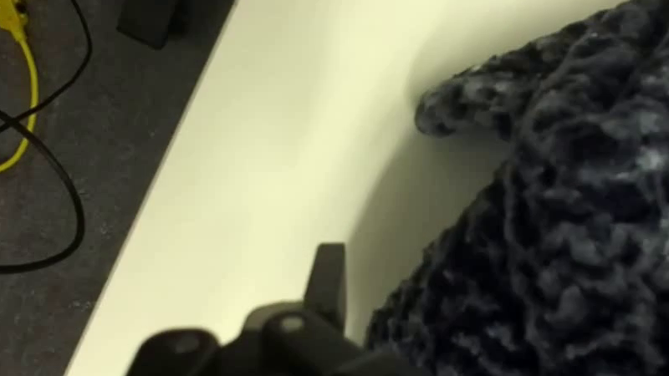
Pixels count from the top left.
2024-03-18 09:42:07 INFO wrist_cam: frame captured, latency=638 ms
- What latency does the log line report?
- 638 ms
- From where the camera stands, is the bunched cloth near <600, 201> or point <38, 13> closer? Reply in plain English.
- The bunched cloth near <600, 201> is in front.
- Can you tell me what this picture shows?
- A robot gripper is at the bottom of the view, over a white surface with a bunched dark fabric on it, and some cables lie on the floor beside it.
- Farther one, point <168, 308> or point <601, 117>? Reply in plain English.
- That would be point <168, 308>.
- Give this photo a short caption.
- Dark cloth on a white table
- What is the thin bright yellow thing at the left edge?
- It looks like a yellow cable.
